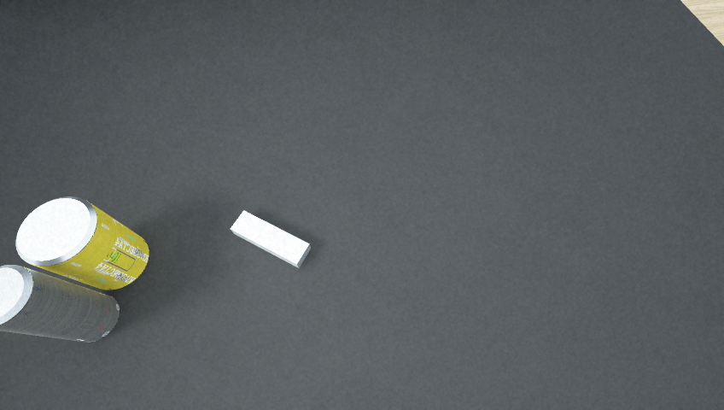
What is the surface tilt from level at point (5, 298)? 0°
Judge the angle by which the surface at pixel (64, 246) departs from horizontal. 0°
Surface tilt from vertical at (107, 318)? 0°
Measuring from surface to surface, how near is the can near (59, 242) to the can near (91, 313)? 0.6 centimetres
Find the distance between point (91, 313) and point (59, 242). 8.3 centimetres
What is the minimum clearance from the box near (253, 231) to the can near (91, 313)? 15.1 centimetres
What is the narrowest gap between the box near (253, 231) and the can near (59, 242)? 10.5 centimetres
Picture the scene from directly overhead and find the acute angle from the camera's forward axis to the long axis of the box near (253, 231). 66°
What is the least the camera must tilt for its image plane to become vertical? 64°
